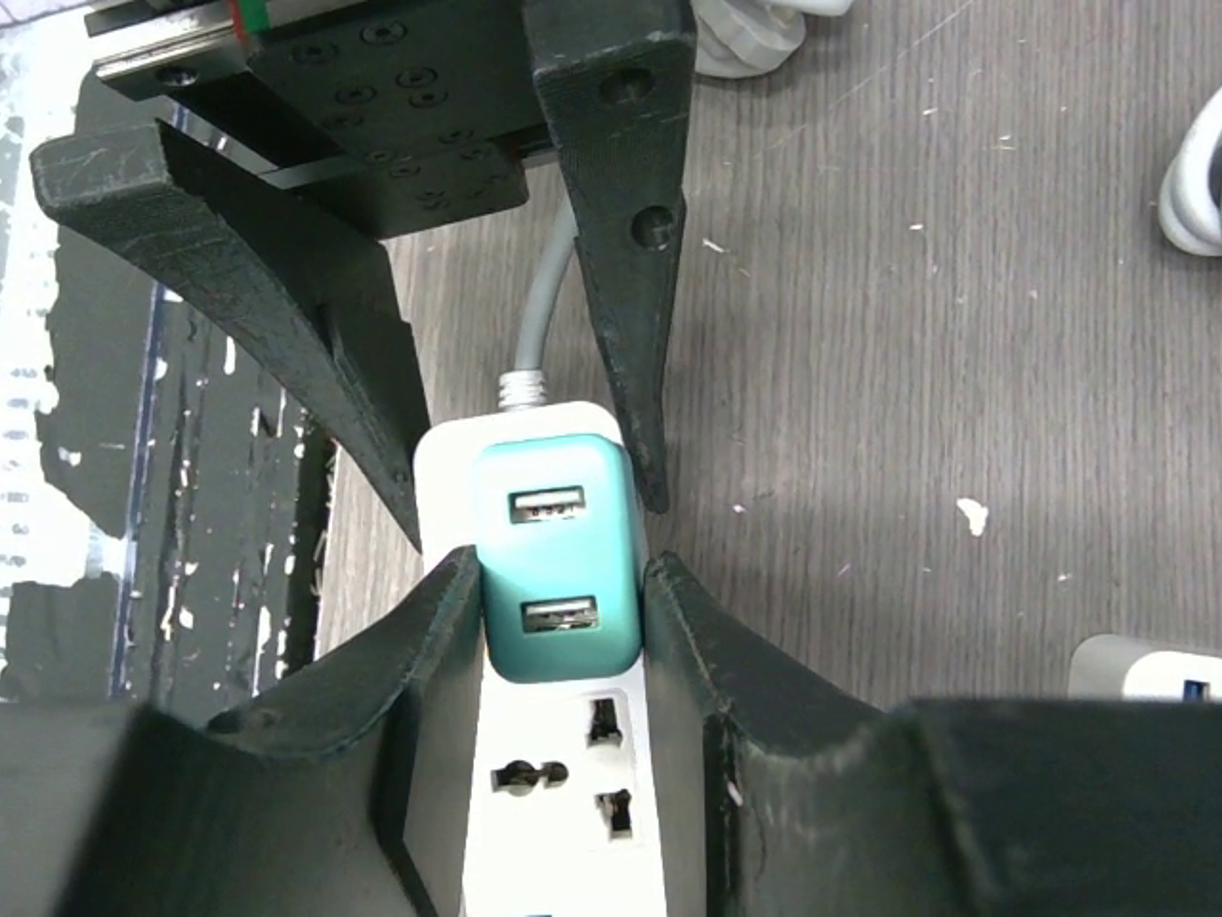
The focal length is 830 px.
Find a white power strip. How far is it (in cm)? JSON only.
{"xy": [562, 845], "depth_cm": 17.6}
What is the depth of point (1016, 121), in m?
0.231
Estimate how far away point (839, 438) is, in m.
0.233
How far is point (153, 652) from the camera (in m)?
0.271
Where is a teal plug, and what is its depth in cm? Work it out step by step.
Pixel: (556, 505)
Edge pixels: (550, 438), (569, 678)
Apparent span = sqrt((569 - 550)^2 + (678 - 438)^2) = 241 px
Actual span ≈ 3.9 cm
Depth = focal length * actual span / apparent span = 830 * 3.9 / 241 = 13.4 cm
